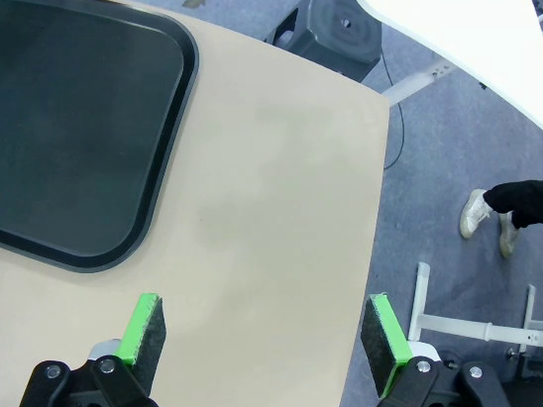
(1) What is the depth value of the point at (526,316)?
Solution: 64.7 inches
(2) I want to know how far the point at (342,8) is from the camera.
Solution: 40.9 inches
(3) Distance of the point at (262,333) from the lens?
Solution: 13.2 inches
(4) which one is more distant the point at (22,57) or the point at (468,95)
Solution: The point at (468,95)
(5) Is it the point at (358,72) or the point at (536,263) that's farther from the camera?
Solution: The point at (536,263)
